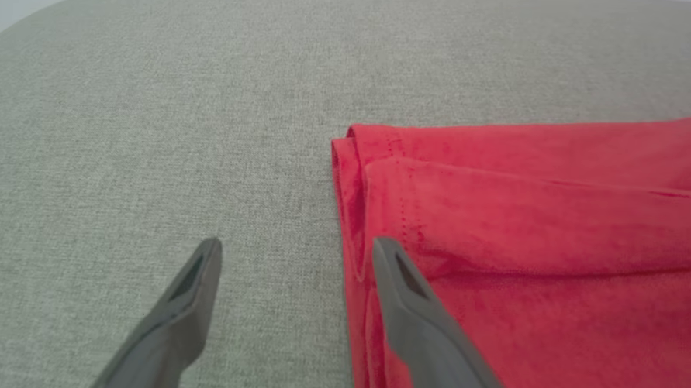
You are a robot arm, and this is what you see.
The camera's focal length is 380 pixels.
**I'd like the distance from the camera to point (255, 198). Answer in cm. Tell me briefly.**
From where the picture was taken, point (255, 198) is about 16.0 centimeters away.

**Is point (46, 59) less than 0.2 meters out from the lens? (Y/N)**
N

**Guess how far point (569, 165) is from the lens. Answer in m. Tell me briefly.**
Relative to the camera, point (569, 165) sits at a depth of 0.179 meters.

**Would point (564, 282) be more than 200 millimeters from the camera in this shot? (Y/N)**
N

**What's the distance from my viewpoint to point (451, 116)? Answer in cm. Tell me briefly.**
From where the picture was taken, point (451, 116) is about 20.4 centimeters away.

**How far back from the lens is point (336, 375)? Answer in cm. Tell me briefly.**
The estimated depth of point (336, 375) from the camera is 11.7 centimeters.

